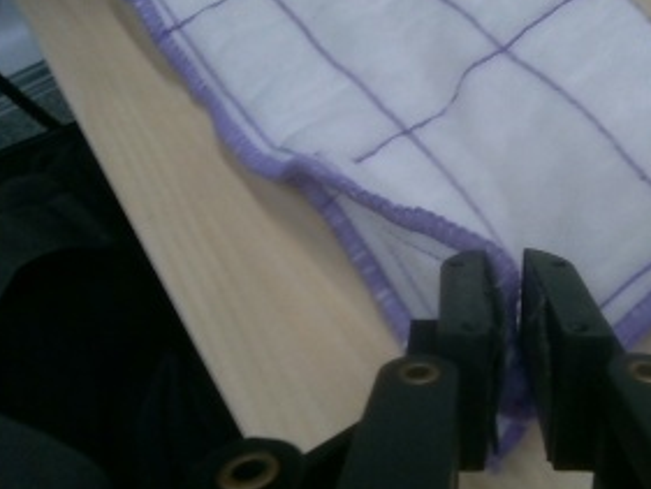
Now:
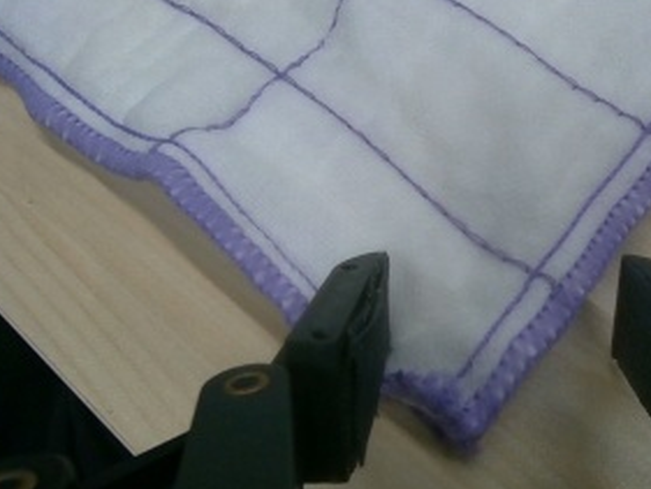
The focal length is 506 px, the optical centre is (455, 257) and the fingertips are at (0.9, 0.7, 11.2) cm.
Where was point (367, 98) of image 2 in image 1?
[470, 161]
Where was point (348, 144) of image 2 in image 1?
[449, 194]
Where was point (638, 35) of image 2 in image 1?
out of view
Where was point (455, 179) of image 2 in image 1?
[525, 239]
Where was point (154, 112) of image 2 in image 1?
[305, 140]
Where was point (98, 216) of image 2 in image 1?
[245, 218]
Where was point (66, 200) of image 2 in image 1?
[224, 201]
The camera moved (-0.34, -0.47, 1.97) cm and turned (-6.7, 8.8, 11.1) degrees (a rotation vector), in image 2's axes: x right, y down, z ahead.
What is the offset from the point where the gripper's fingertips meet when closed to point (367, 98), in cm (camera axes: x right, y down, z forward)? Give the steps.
Match in image 1: (470, 161)
Lens distortion: small
Without the rotation = (470, 161) rotated by (6.7, -8.8, -11.1) degrees = (366, 103)
Parallax in y = 103 − 98 = 5 px, too small to triangulate
Depth ≈ 13.1 cm
Right of the camera = (x − centre x) × depth ÷ focal length = (367 − 455) × 13.1 ÷ 506 = -2.3 cm
Down from the camera = (y − centre y) × depth ÷ focal length = (98 − 257) × 13.1 ÷ 506 = -4.1 cm
Offset = (right, down, depth) − fingertips = (-2.3, -4.1, 13.1) − (0.9, 0.7, 11.2) = (-3.2, -4.8, 1.9) cm
Would closing now pinch that exact spot? no
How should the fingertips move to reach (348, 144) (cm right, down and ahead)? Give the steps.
Match in image 1: (449, 194)
Lens distortion: small
Without the rotation = (449, 194) rotated by (6.7, -8.8, -11.1) degrees = (351, 142)
Parallax in x = 351 − 348 = 3 px, too small to triangulate
Depth ≈ 12.6 cm
Right of the camera = (x − centre x) × depth ÷ focal length = (348 − 455) × 12.6 ÷ 506 = -2.7 cm
Down from the camera = (y − centre y) × depth ÷ focal length = (144 − 257) × 12.6 ÷ 506 = -2.8 cm
Offset = (right, down, depth) − fingertips = (-2.7, -2.8, 12.6) − (0.9, 0.7, 11.2) = (-3.6, -3.5, 1.4) cm
Would closing now pinch that exact spot? no
